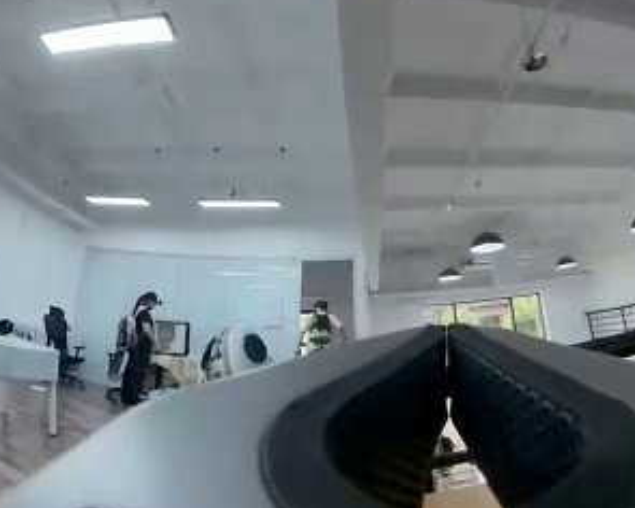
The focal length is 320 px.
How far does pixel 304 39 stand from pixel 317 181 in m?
3.196

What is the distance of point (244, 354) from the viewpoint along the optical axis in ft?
6.834

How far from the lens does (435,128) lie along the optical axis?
158.88 inches

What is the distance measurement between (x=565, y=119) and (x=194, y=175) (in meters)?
6.283

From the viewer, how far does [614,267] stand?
215.00 inches

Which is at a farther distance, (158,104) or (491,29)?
(158,104)

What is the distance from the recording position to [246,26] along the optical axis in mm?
2855

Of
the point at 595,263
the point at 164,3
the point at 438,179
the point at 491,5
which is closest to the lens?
the point at 491,5

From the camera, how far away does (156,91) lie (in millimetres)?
3949

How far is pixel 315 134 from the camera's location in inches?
179.99

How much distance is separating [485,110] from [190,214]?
18.356 ft

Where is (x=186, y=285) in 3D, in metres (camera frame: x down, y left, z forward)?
(0.599, 2.368, 6.301)

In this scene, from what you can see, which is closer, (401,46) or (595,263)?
(401,46)

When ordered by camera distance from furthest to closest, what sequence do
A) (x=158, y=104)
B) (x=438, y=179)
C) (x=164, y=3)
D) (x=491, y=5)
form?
(x=438, y=179) > (x=158, y=104) > (x=164, y=3) > (x=491, y=5)

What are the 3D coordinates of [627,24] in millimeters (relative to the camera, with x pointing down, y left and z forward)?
(-2116, -2780, 1591)

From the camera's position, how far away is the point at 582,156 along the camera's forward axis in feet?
13.502

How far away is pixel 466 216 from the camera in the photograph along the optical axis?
627.7cm

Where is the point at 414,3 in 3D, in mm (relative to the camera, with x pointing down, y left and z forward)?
(-2243, -713, 2298)

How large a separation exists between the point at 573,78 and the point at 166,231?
722.7 centimetres

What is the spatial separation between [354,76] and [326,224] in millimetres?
5035

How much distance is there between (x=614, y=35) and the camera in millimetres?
1897

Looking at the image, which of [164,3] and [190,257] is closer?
[164,3]

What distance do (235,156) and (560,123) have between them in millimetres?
5105
